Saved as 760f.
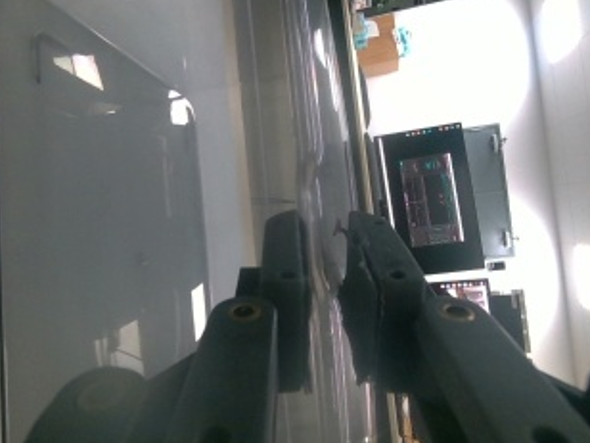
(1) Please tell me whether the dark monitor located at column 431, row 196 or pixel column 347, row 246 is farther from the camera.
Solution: the dark monitor located at column 431, row 196
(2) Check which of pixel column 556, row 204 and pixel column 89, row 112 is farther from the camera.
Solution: pixel column 556, row 204
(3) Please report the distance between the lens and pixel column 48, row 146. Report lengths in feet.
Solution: 0.5 feet
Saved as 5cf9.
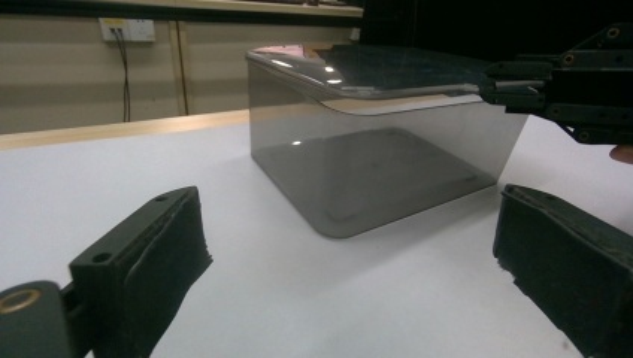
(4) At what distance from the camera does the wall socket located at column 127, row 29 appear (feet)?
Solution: 3.8 feet
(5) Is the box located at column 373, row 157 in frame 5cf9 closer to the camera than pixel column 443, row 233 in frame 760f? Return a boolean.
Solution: true
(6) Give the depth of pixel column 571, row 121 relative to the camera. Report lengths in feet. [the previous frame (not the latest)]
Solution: 11.6 feet
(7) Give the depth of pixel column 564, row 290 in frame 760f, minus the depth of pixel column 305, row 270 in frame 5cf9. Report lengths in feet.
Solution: 12.2 feet
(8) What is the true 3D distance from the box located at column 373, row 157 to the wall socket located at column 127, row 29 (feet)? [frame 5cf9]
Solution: 4.3 feet
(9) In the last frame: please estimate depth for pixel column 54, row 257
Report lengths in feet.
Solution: 0.7 feet
